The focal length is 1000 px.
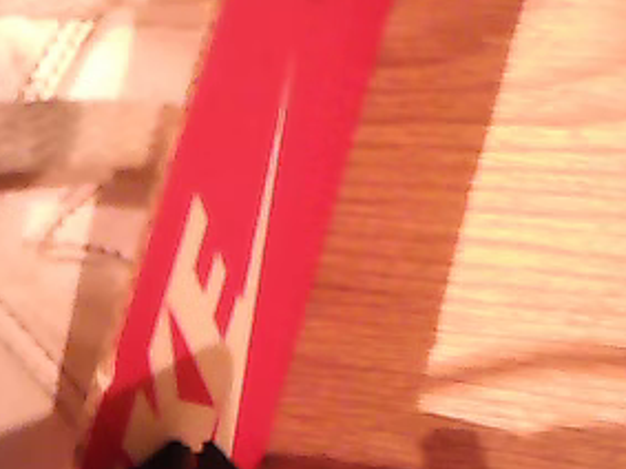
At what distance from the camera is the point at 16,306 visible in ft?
0.503

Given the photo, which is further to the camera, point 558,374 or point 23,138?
point 558,374

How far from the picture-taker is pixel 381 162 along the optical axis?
0.642ft

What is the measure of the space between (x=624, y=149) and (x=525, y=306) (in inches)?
1.31

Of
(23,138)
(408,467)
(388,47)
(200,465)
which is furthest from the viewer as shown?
(388,47)

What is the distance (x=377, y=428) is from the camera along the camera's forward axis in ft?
0.598

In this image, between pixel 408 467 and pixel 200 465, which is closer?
pixel 200 465

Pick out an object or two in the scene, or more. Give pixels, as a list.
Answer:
- thin red cardboard wall [308, 54]

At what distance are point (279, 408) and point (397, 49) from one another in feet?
0.241

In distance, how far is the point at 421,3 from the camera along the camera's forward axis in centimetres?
20.3

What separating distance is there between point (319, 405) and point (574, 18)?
3.39 inches

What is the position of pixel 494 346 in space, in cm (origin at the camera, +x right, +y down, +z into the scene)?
(3.2, 2.0, 18.3)

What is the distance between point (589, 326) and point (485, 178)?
0.032 meters

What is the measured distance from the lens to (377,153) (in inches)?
7.73

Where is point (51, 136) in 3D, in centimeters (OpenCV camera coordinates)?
(-4.1, -1.6, 15.4)

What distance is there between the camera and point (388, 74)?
0.657 feet

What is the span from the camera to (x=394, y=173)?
0.638ft

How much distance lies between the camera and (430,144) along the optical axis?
19.5 centimetres
